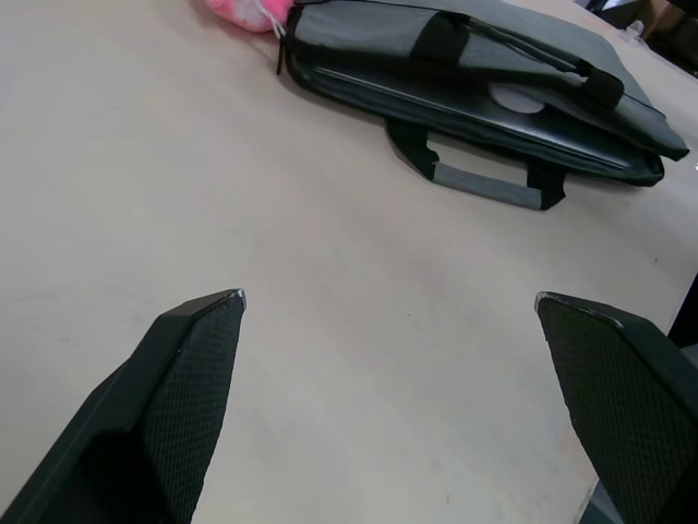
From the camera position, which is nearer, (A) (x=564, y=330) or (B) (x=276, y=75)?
(A) (x=564, y=330)

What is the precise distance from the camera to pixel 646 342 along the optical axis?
70 mm

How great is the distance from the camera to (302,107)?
35.5 cm

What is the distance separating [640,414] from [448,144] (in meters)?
0.33

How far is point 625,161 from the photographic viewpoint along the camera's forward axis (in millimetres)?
390

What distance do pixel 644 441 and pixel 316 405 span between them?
0.531 ft

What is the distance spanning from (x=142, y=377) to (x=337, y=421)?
15.8 centimetres

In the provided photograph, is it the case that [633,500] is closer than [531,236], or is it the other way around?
[633,500]

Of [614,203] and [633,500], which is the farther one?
[614,203]

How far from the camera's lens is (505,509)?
7.82 inches

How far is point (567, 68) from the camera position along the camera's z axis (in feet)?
1.16

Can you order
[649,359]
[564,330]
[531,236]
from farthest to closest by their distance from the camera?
[531,236] > [564,330] > [649,359]

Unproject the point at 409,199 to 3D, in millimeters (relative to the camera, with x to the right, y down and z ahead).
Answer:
(45, -45, 318)

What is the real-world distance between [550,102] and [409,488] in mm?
326

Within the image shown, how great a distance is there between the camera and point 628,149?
1.300 feet

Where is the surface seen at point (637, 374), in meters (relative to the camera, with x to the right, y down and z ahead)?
(0.046, 0.019, 0.068)

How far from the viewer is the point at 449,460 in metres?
0.21

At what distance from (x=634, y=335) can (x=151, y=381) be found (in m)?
0.08

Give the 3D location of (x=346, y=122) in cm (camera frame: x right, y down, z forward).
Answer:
(-0.3, -11.3, 35.6)

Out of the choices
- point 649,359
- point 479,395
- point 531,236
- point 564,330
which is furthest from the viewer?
point 531,236

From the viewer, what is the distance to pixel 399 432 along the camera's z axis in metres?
0.21

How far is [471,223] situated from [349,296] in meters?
0.12

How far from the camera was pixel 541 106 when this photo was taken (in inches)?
14.53
